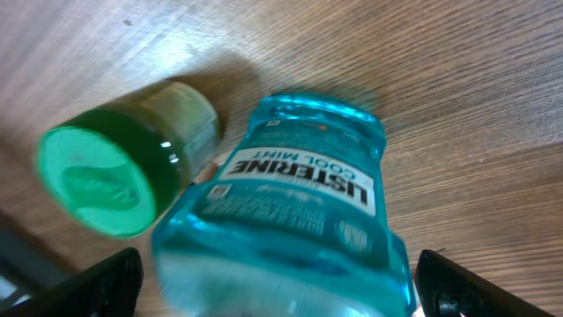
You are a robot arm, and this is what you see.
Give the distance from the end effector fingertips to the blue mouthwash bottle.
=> Approx. 1.1 inches.
